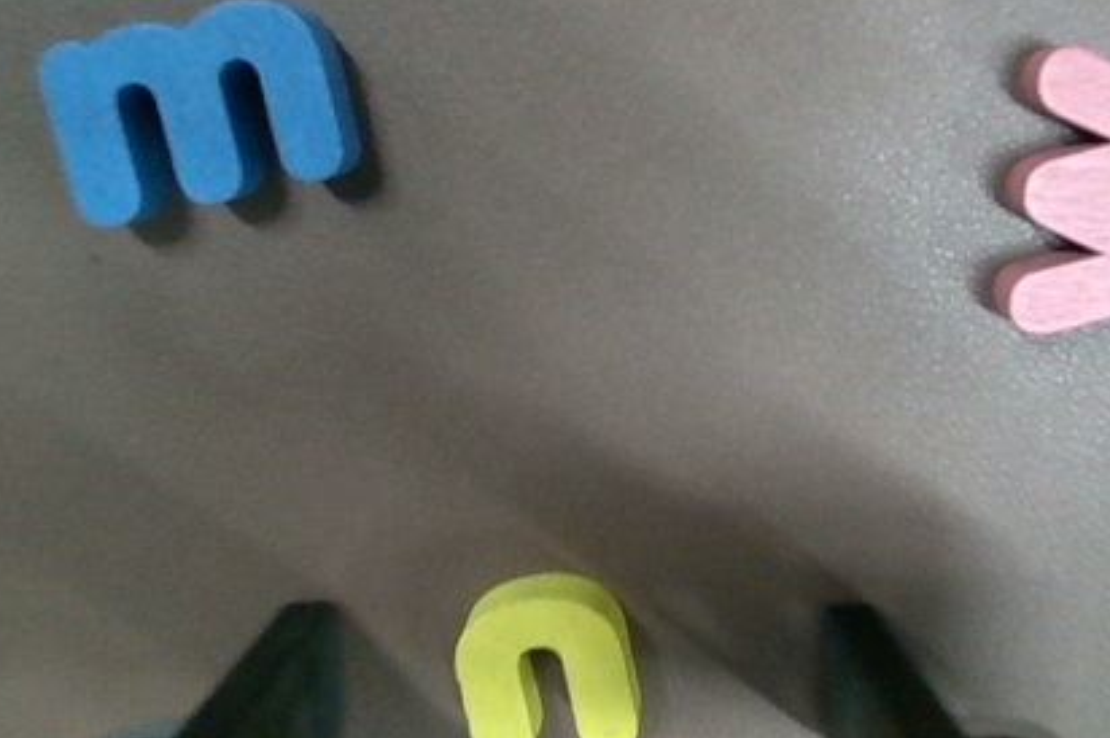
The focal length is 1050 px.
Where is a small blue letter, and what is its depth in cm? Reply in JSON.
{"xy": [98, 84], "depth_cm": 13.0}
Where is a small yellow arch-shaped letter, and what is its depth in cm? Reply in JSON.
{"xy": [567, 615], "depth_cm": 13.8}
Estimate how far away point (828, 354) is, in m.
0.14
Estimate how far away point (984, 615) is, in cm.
14.4
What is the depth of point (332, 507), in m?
0.14
